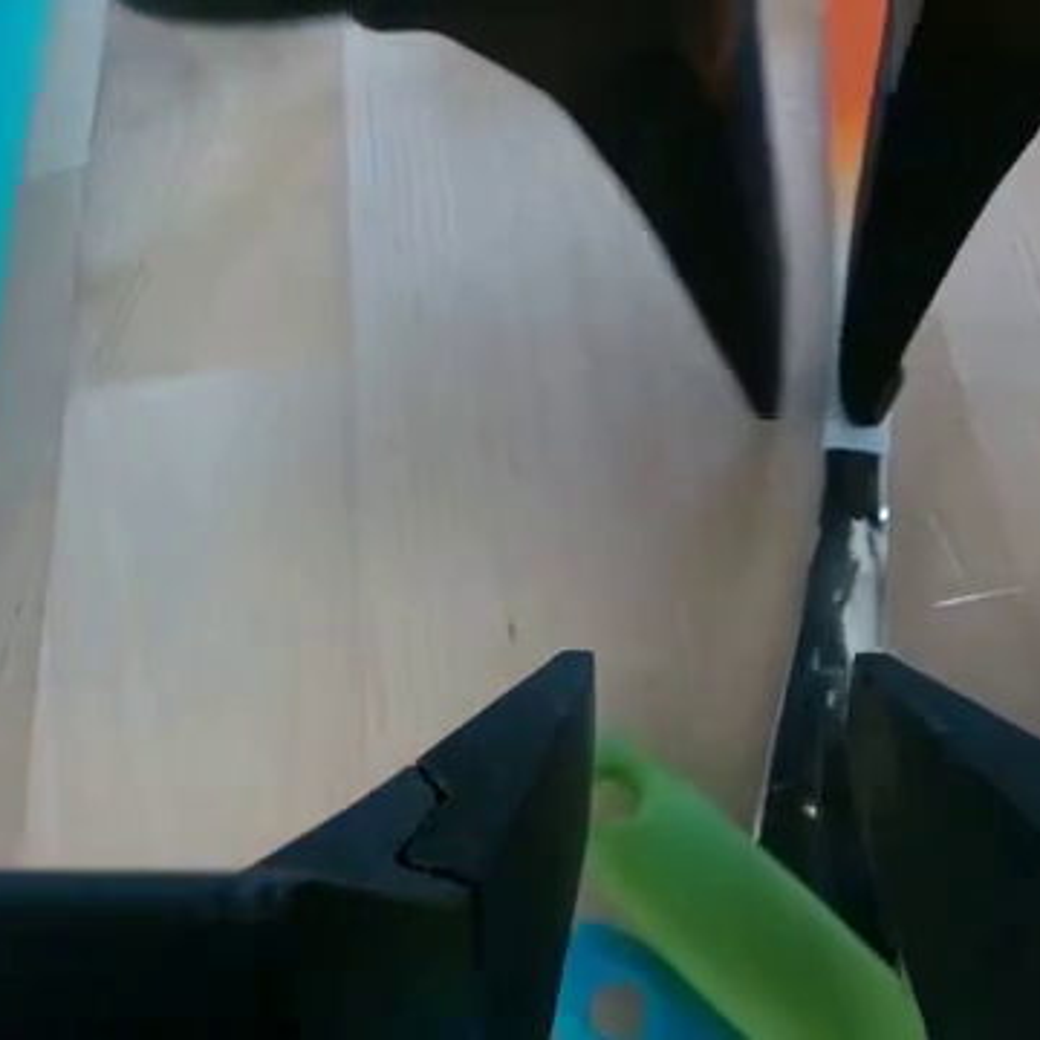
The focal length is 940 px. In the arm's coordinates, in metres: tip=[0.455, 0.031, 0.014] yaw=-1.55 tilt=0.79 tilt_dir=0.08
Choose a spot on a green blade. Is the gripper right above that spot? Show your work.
Green blade: at (712, 879)
Where the gripper would land: (716, 731)
Offset right in the image ≈ -0.001 m
Offset up in the image ≈ -0.020 m
Image right, in the arm's axes = (cos(yaw), sin(yaw)) = (cos(-1.55), sin(-1.55)) = (0.021, -1.000)
Image up, in the arm's axes = (-sin(yaw), cos(yaw)) = (1.000, 0.021)
Move = offset right * image right + offset up * image up = -0.001 * (0.021, -1.000) + (-0.020) * (1.000, 0.021) = (-0.020, 0.001) m
New position = tip + move = (0.455, 0.031) + (-0.020, 0.001) = (0.435, 0.032) m
Length of the move = sqrt((-0.020)^2 + 0.001^2) = 0.02002 m
Lined up (within 0.02 m)? 0.02002 >= 0.02, so no
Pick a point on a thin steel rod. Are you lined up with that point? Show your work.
Thin steel rod: at (824, 619)
Where the gripper would land: (716, 731)
Offset right in the image ≈ 0.015 m
Offset up in the image ≈ 0.015 m
Image right, in the arm's axes = (cos(yaw), sin(yaw)) = (cos(-1.55), sin(-1.55)) = (0.021, -1.000)
Image up, in the arm's axes = (-sin(yaw), cos(yaw)) = (1.000, 0.021)
Move = offset right * image right + offset up * image up = 0.015 * (0.021, -1.000) + 0.015 * (1.000, 0.021) = (0.015, -0.015) m
New position = tip + move = (0.455, 0.031) + (0.015, -0.015) = (0.470, 0.016) m
Length of the move = sqrt(0.015^2 + (-0.015)^2) = 0.021 m
Lined up (within 0.02 m)? 0.021 >= 0.02, so no
